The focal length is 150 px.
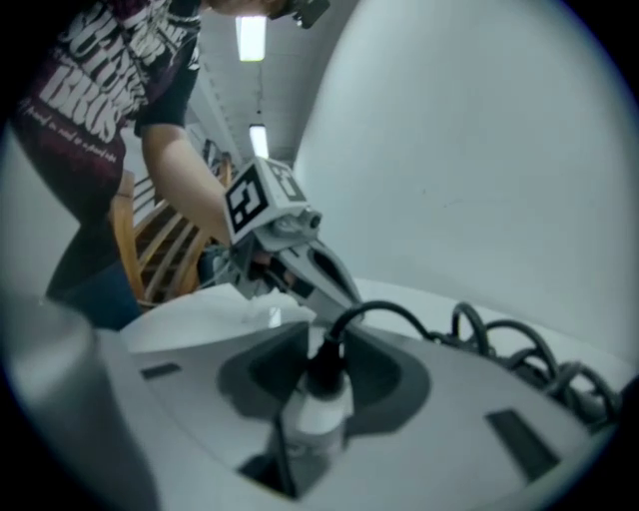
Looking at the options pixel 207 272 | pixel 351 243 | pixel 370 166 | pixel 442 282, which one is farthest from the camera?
pixel 207 272

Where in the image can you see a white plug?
(318,413)

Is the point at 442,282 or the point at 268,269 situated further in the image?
the point at 442,282

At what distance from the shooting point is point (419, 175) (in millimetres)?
313

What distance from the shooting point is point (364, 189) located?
0.55 meters

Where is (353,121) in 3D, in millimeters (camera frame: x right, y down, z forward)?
(141, -595, 548)

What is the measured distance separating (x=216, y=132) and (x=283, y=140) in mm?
1175

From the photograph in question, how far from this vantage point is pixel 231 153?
2.16m

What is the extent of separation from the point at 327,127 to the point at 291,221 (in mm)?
1076

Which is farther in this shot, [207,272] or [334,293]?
[207,272]

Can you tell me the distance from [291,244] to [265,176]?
0.227 feet

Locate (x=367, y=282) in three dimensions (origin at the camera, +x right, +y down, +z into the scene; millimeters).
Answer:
(113, 77, 363)

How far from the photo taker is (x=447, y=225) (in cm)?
26.3

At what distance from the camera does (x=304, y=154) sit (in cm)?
167.7

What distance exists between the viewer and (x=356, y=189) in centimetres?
61.2

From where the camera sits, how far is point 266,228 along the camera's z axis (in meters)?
0.14

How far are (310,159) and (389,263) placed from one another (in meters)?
1.39

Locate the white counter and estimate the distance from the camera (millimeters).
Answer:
(195,322), 185 millimeters

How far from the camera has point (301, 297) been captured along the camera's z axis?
141 mm
